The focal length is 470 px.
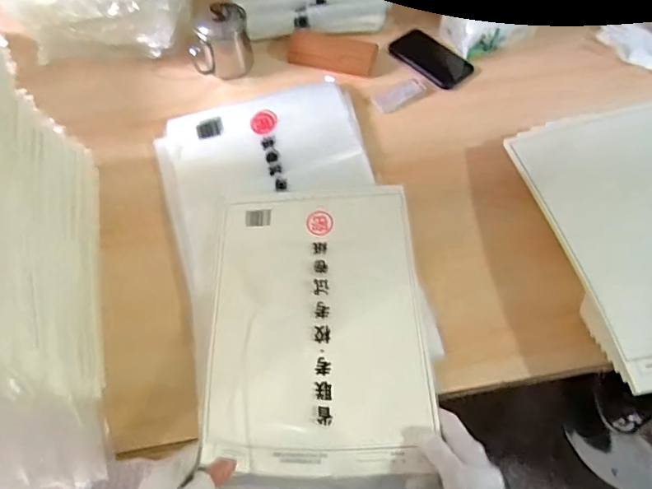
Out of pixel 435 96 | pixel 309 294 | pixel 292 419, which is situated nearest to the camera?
pixel 292 419

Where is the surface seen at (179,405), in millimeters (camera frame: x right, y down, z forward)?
(-182, 199, 586)

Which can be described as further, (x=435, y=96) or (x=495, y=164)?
(x=435, y=96)

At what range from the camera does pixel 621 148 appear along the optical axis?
658 mm

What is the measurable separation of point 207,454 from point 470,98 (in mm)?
655

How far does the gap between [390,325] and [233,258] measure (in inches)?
8.94

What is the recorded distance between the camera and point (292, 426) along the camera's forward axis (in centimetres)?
52.2

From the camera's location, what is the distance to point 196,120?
779mm

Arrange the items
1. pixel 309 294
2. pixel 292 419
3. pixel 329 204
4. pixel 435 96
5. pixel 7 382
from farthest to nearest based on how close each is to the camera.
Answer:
pixel 435 96, pixel 329 204, pixel 309 294, pixel 292 419, pixel 7 382

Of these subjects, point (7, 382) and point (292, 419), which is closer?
point (7, 382)

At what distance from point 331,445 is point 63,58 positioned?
833 mm

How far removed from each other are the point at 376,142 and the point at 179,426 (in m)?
0.50

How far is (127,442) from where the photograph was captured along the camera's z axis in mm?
553

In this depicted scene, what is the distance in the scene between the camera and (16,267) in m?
0.45

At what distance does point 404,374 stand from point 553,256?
0.862 feet

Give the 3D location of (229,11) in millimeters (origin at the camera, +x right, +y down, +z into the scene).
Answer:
(-166, -399, 811)

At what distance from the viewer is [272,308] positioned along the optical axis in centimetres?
59.8

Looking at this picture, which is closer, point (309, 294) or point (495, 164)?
point (309, 294)

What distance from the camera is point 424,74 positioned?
2.691 ft

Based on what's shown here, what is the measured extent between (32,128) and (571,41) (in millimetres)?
878

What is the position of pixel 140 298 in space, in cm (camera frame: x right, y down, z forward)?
(-24.7, 7.2, 63.1)

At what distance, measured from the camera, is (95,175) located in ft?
2.40

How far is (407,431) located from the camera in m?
0.53
